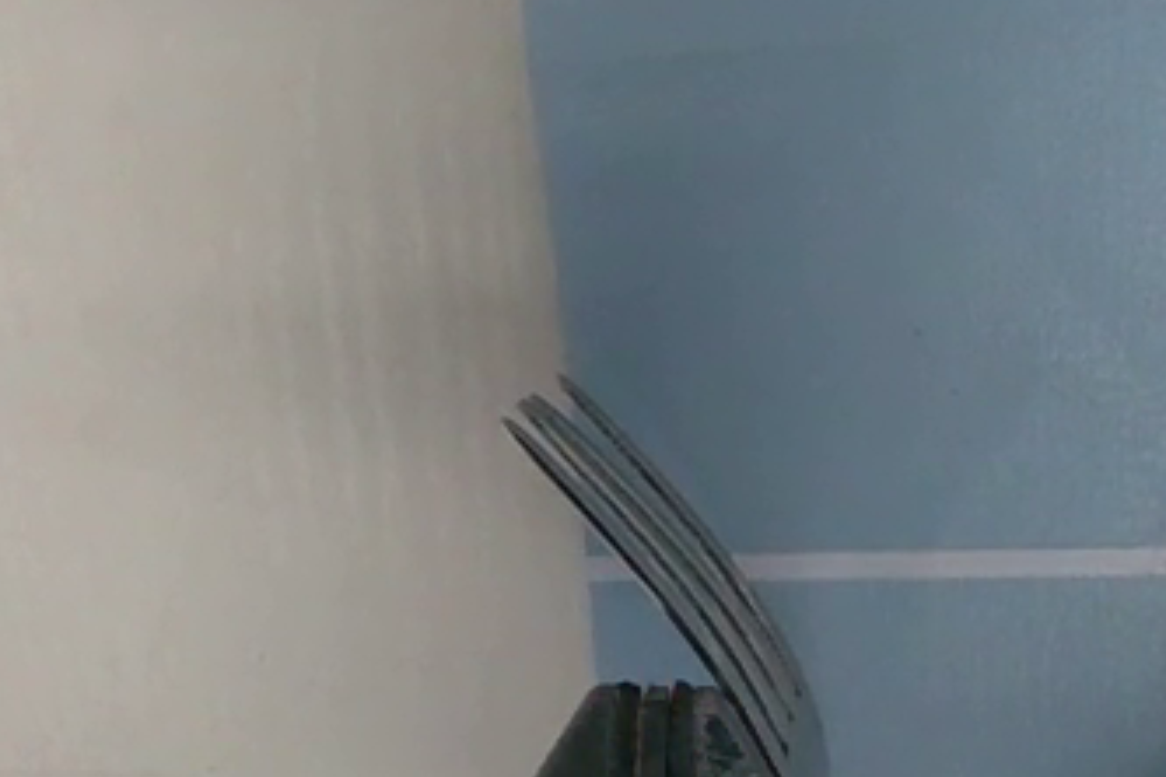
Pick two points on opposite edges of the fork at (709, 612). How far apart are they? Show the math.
Physical span: about 5.1 cm
Edges: (547, 395), (828, 771)
Span in the image = sqrt((828 - 547)^2 + (771 - 395)^2) = 469 px
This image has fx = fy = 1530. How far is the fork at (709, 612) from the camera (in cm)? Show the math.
Distance from the camera = focal length * physical span / span in the image = 1530 * 5.1 / 469 = 16.6 cm
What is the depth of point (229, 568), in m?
0.177
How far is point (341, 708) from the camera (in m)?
0.178
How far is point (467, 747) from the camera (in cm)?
17.6
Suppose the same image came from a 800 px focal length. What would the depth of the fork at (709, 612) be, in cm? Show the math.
Distance from the camera = focal length * physical span / span in the image = 800 * 5.1 / 469 = 8.7 cm
